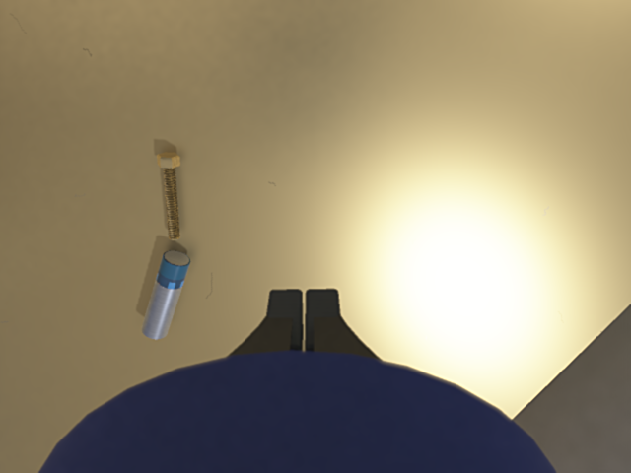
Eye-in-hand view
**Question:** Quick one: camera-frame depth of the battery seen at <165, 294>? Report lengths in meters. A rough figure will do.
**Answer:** 0.26 meters

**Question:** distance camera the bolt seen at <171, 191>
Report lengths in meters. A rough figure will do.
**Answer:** 0.24 meters

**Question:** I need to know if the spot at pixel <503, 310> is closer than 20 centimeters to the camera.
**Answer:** nope

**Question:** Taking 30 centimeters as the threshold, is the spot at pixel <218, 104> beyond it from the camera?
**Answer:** nope

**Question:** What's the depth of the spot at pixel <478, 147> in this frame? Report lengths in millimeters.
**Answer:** 241 millimeters

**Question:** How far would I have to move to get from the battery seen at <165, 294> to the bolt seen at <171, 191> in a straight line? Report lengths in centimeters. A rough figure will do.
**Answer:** 6 centimeters

